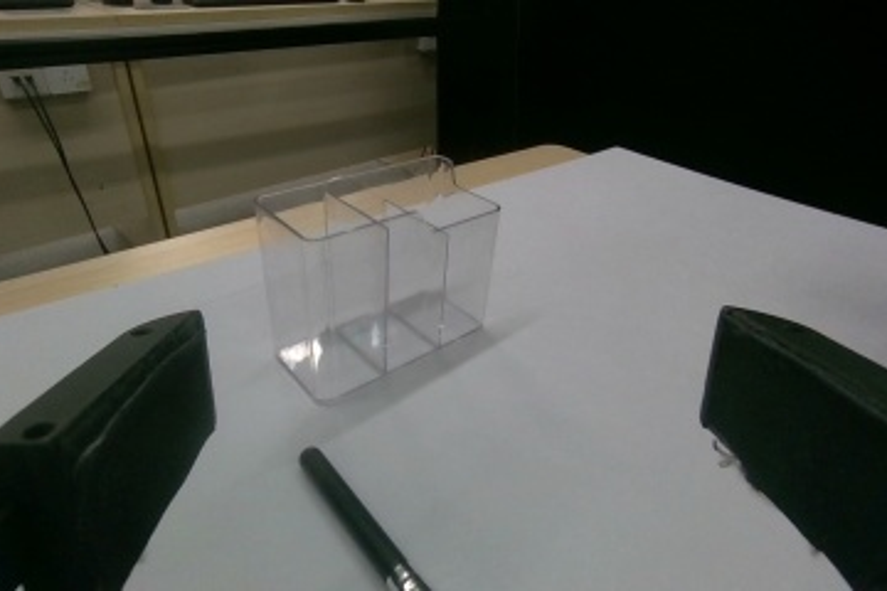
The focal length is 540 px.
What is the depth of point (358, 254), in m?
0.254
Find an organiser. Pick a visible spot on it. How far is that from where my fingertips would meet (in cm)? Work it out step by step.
Where the fingertips would meet: pixel (450, 330), depth ≈ 11.4 cm
Organiser: pixel (380, 286), depth ≈ 27.3 cm
Ahead = object depth - fingertip depth = 27.3 - 11.4 = 15.9 cm
Right of the fingertips ≈ -2.2 cm
Down from the fingertips ≈ -1.2 cm
Distance = sqrt(ahead^2 + right^2 + down^2) = sqrt(15.9^2 + (-2.2)^2 + (-1.2)^2) = 16.1 cm
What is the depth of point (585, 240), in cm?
46.5
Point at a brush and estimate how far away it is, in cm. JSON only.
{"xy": [358, 518], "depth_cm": 22.2}
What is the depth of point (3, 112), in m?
1.128
